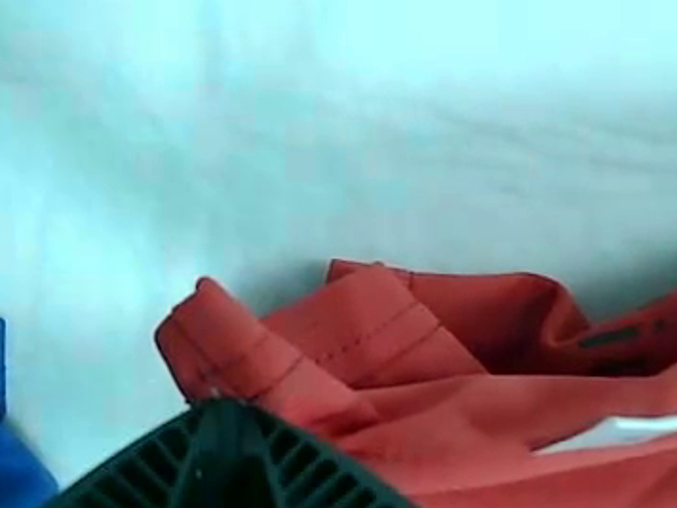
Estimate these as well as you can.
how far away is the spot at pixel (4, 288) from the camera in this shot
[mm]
Its depth is about 191 mm.
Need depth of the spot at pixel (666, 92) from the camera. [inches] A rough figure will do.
Looks like 7 in.
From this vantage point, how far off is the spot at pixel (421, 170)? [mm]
The depth is 188 mm.
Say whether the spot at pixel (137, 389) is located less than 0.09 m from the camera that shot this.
nope
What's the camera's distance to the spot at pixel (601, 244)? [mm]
Approximately 195 mm.
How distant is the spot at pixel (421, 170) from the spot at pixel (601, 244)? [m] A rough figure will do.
About 0.04 m.
